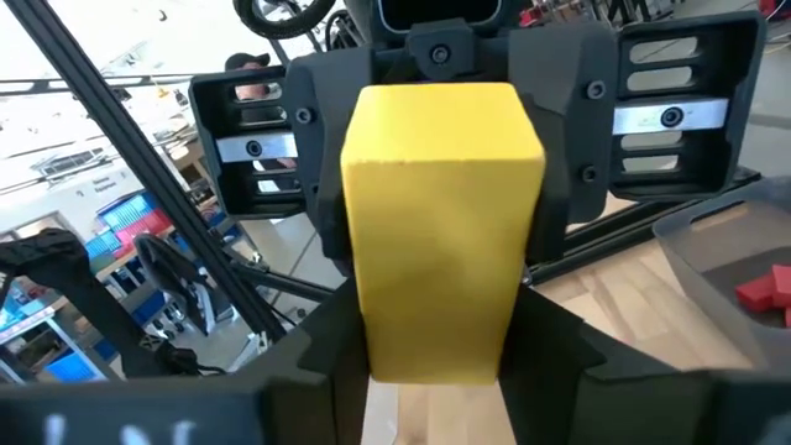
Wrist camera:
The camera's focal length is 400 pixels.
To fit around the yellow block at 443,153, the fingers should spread 3 cm.
